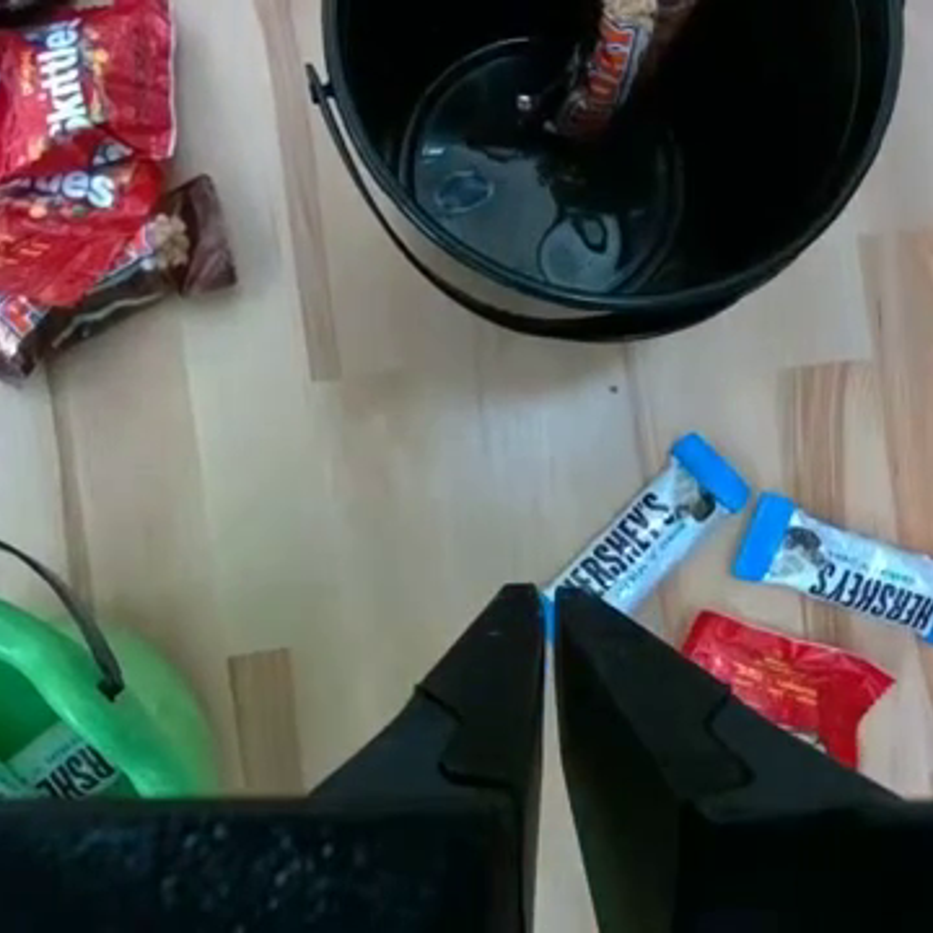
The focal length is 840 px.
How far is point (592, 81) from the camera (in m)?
0.280
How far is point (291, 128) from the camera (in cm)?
31.2
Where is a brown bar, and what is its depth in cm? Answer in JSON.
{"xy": [618, 63], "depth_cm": 27.1}
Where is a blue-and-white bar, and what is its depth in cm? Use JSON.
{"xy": [66, 763], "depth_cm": 28.8}
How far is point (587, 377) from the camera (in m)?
0.321
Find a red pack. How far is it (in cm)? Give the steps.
Position in the image: (794, 688)
Edges: (685, 635), (864, 717)
Size in the image = sqrt((864 - 685)^2 + (717 - 635)^2) = 197 px
Physical size ≈ 7.7 cm
Distance from the camera = focal length * physical size / size in the image = 840 * 7.7 / 197 = 32.8 cm
